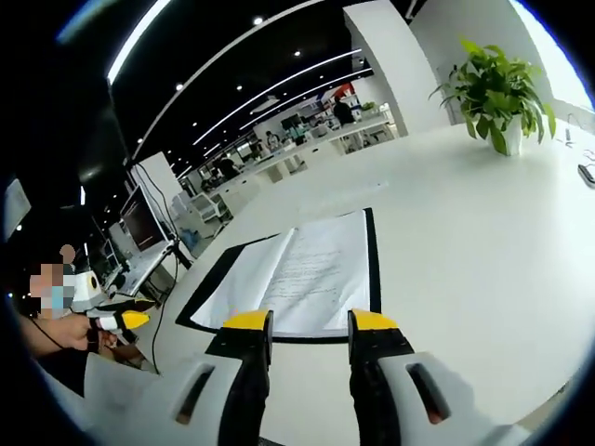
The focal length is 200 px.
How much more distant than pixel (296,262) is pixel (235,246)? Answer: Something like 24.7 cm.
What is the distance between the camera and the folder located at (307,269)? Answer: The depth is 34.5 cm.
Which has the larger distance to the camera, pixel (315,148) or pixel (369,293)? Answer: Pixel (315,148) lies farther out.
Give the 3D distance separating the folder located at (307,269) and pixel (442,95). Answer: It's about 303.9 cm.
